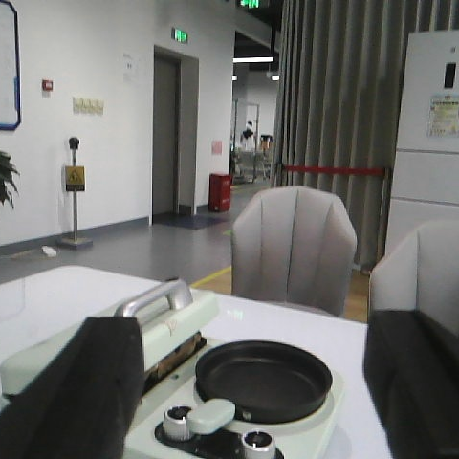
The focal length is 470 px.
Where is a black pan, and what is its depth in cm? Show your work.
Position in the image: (276, 382)
Edge pixels: (196, 382), (331, 382)
Span in pixels = 331 - 196 = 135 px
True span ~ 15.4 cm
Distance = focal length * true span / span in pixels = 470 * 15.4 / 135 = 53.6 cm
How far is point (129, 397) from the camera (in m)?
0.093
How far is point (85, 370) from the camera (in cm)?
8.5
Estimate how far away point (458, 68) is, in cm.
287.2
